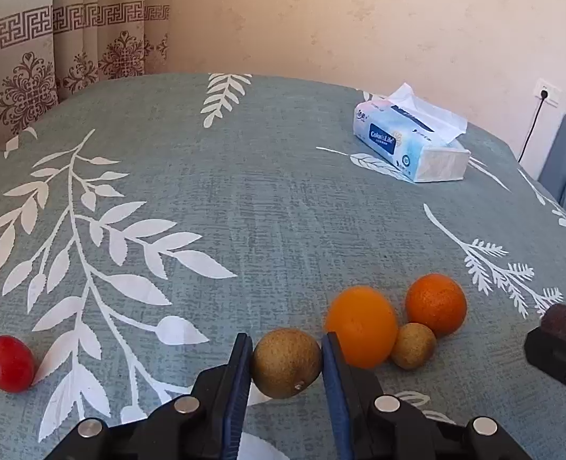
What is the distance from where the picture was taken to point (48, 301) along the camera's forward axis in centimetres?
15.5

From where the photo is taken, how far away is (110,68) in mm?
604

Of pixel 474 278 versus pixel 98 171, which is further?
pixel 98 171

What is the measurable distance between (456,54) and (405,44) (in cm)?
21.2

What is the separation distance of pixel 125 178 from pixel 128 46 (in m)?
0.54

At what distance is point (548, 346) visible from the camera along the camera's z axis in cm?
10.3

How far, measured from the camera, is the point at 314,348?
11.1 centimetres

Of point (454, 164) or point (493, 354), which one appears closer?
point (493, 354)

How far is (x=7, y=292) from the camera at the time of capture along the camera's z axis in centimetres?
15.0

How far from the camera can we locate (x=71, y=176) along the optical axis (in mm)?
248

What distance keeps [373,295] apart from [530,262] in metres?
0.22

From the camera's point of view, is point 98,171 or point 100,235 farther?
point 98,171

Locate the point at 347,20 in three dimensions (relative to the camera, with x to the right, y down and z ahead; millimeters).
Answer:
(208, -698, 903)

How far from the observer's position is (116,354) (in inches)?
5.55

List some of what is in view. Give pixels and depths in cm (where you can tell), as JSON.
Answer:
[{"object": "red tomato", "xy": [8, 364]}, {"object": "leaf-patterned tablecloth", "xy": [184, 186], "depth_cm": 25.9}, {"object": "round brown fruit", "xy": [286, 369], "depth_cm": 10.3}, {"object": "small brown fruit", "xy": [413, 345], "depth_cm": 14.8}]

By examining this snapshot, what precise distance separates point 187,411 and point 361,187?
0.26 metres

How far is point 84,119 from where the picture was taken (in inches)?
13.73

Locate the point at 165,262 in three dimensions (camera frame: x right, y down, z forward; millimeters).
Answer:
(-74, 20, 195)
